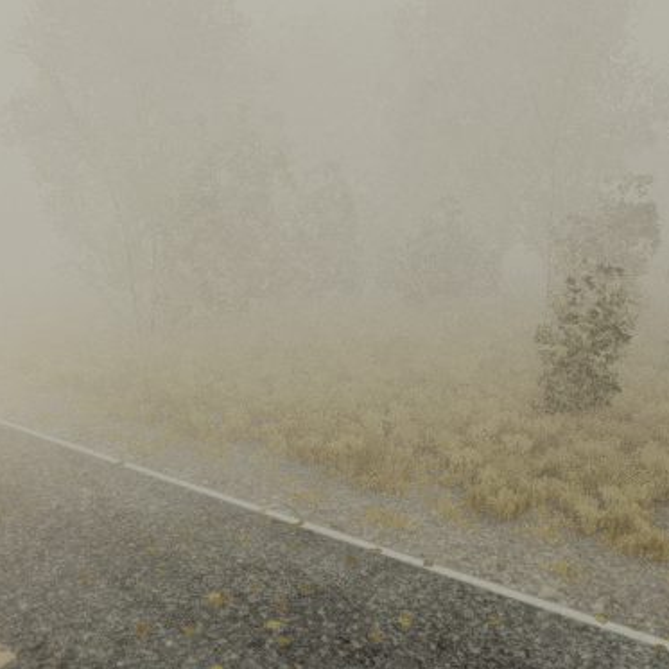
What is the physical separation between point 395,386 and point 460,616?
8454 millimetres

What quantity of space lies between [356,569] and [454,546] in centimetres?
153

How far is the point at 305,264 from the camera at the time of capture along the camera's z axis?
27.9 metres

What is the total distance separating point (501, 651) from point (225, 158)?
19.7 meters

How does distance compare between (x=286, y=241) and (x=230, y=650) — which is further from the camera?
(x=286, y=241)

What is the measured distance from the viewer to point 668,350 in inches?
636

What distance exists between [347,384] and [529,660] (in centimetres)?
917

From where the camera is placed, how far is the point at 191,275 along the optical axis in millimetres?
20531

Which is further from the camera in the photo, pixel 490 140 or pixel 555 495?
pixel 490 140

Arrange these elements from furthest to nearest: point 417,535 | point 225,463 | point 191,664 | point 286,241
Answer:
point 286,241, point 225,463, point 417,535, point 191,664

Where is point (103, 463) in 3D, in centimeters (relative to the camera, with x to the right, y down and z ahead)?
(-396, 224, 964)

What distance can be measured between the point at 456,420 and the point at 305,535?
193 inches

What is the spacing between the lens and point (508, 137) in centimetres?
3124

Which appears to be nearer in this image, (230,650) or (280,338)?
(230,650)

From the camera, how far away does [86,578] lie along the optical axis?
6.21 m

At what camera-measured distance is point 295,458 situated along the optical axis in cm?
1012

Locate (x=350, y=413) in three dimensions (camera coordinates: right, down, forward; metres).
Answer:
(0.35, 1.72, 12.05)

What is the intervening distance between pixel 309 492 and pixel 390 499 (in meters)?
1.24

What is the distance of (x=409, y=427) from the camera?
10805mm

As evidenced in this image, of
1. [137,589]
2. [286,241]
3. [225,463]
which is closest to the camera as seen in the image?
[137,589]
